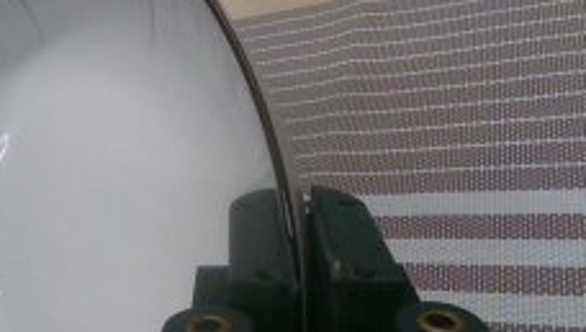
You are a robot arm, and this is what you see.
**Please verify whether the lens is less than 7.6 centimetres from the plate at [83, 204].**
no

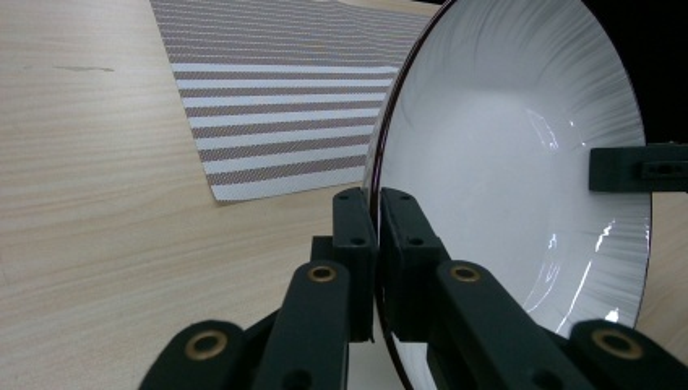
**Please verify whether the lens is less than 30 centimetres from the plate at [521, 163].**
yes

